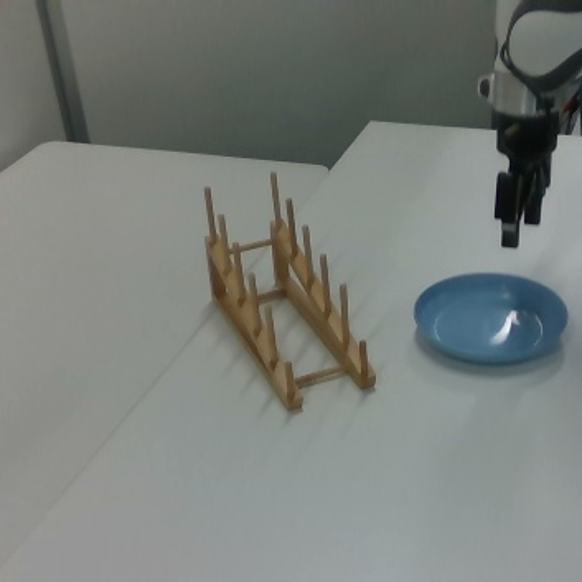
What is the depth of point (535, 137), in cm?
123.8
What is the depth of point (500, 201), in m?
1.257
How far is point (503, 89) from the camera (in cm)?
122.2
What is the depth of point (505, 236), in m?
1.292
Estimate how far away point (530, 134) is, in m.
1.237
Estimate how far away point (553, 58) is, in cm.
106.5
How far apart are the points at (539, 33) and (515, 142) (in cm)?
19.9
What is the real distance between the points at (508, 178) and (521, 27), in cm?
21.0
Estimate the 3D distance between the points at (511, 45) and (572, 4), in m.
0.077
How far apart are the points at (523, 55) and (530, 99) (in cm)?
13.3
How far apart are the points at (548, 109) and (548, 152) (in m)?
0.057
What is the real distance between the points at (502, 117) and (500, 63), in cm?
7.0
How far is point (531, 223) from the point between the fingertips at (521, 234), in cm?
4.2
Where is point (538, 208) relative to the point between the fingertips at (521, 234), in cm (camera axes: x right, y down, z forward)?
2.6, -3.8, 1.7
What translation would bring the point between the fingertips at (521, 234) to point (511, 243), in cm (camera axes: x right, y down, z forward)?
-2.3, 1.8, -4.8
